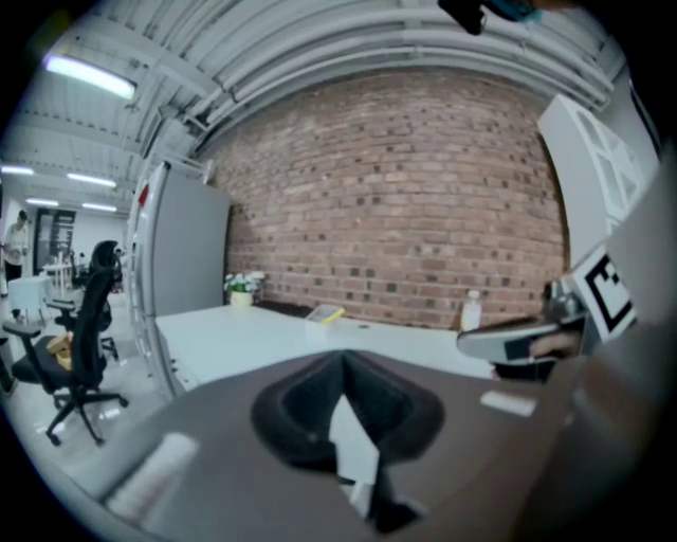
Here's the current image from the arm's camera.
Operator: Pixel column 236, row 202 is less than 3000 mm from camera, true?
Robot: Yes.
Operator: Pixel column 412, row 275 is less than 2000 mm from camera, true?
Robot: Yes.
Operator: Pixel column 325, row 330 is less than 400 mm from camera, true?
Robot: No.
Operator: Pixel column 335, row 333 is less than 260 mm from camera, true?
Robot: No.
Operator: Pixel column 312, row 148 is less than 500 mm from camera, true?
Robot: No.
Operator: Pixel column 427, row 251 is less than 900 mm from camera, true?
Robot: Yes.
